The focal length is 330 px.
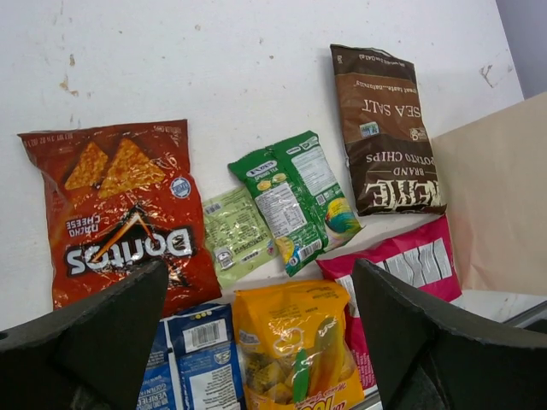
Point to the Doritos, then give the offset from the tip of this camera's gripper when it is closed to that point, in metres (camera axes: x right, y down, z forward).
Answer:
(120, 214), offset (-0.156, -0.017, 0.197)

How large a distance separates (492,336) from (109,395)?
0.321 feet

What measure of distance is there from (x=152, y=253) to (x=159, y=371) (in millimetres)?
128

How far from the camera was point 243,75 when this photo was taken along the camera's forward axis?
458 mm

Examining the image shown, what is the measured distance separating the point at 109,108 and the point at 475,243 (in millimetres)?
529

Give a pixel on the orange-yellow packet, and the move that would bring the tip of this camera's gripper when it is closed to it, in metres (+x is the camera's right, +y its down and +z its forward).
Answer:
[299,350], offset (0.030, 0.127, 0.203)

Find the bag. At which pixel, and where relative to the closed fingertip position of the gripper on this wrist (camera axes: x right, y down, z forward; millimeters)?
(500,206), offset (307, -26, 298)

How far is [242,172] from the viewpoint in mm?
425

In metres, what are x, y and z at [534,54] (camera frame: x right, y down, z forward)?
(0.522, -0.314, 0.673)

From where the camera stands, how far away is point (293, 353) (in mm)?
348

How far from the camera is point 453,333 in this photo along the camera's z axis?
0.067 meters

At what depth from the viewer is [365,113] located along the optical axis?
1.560ft

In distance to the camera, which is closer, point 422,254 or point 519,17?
point 422,254

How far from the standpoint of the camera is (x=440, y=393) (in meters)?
0.072

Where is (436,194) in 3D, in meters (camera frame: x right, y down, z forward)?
(0.236, -0.020, 0.498)

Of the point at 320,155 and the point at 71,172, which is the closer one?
the point at 71,172

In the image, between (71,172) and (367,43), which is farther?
(367,43)

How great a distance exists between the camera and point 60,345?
72 mm

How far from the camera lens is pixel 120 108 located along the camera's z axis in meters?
0.395

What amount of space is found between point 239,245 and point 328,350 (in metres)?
0.159
